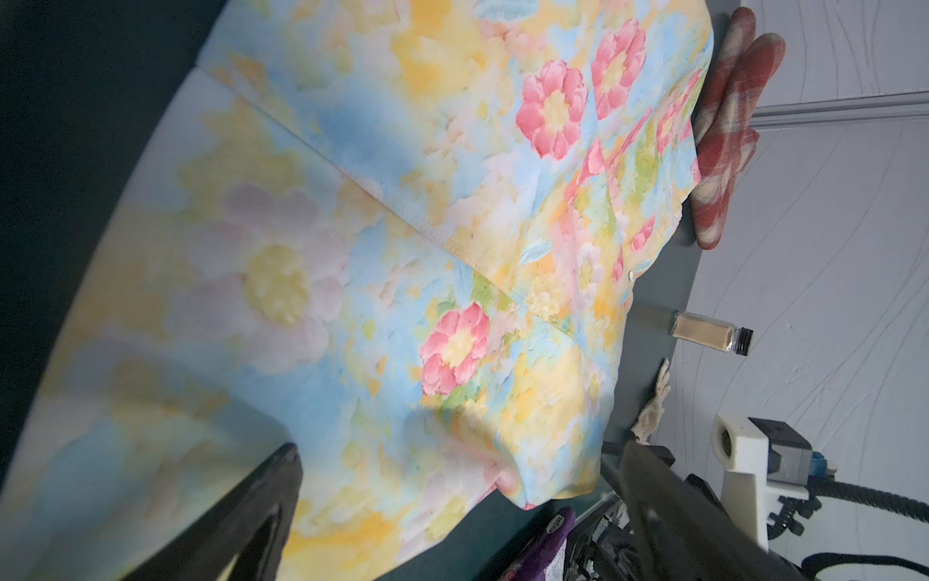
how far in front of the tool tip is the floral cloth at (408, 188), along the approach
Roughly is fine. The forward distance from the fingertips along the gripper's axis to the floral cloth at (408, 188) is 0.06 m.
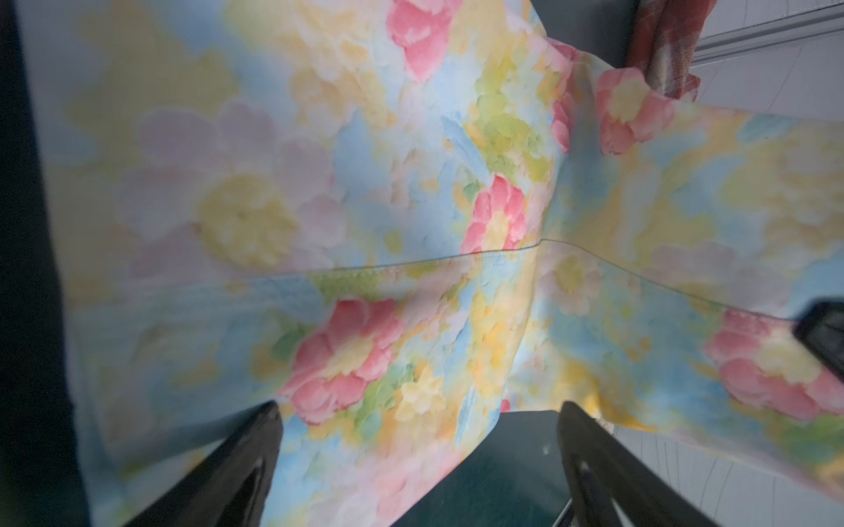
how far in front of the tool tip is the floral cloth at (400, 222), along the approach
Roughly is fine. The forward distance from the fingertips along the gripper's axis to the floral cloth at (400, 222) is 0.04 m.
